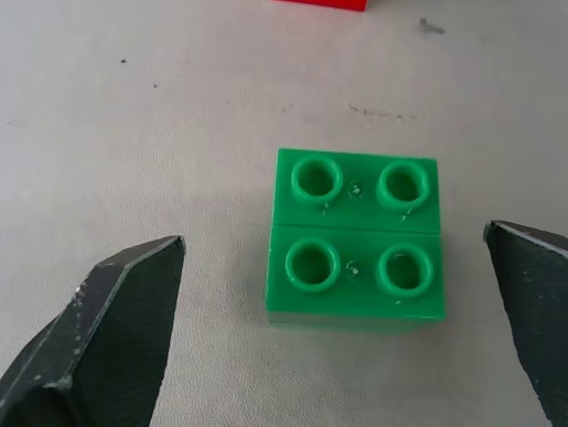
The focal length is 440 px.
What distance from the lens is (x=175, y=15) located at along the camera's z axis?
147 millimetres

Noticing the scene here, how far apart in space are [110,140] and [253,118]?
0.141ft

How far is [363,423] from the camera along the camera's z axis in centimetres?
10.2

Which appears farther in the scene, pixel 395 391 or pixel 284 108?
pixel 284 108

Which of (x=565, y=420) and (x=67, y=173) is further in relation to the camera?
(x=67, y=173)

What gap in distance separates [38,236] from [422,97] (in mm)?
121

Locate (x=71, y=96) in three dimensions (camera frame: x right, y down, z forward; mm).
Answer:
(-66, -36, 137)

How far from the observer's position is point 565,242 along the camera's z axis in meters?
0.079

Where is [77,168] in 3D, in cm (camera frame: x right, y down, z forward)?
(-6.0, -1.3, 12.9)

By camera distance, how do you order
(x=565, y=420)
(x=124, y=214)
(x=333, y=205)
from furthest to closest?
(x=124, y=214), (x=333, y=205), (x=565, y=420)

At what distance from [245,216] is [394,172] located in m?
0.045

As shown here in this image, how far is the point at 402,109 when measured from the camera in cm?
13.5

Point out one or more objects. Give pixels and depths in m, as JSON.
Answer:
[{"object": "green cube", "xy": [355, 234], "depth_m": 0.092}]

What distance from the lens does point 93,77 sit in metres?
0.139

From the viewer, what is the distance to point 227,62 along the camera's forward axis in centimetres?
14.1

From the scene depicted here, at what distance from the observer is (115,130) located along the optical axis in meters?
0.133

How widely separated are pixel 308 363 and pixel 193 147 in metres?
0.070

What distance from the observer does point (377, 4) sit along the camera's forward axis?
14.8 cm
